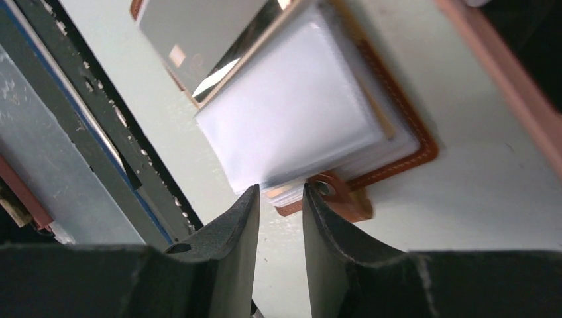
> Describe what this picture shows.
A dark two-fingered gripper is poised over a brown item with stitched-looking edges and white sheets or cards, on a pale surface with worn dark strips to the left.
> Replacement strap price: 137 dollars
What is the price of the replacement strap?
The replacement strap costs 137 dollars.
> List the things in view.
Gripper fingers, brown stitched-looking item, white sheets or cards, shiny greyish panel, worn dark strips, pale surface
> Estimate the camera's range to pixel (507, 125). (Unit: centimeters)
About 10.3 cm.
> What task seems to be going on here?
The gripper seems to be reaching for a brown item with white sheets or cards on it.
